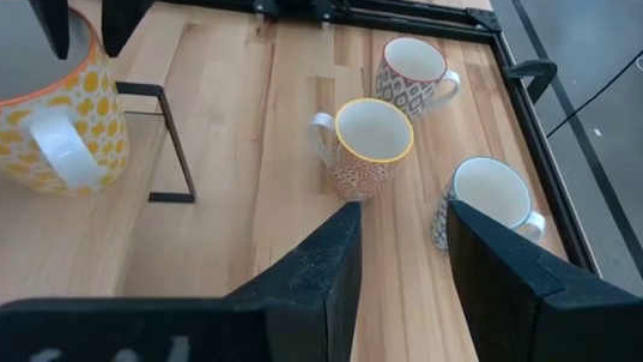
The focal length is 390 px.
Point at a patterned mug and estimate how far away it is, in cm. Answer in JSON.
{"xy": [372, 140], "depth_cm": 44.1}
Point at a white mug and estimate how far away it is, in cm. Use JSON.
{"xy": [413, 72], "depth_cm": 50.8}
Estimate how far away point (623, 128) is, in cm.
211.9
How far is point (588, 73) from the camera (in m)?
2.37
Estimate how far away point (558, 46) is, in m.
2.48
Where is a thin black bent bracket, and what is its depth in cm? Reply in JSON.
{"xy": [128, 88], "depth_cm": 28.8}
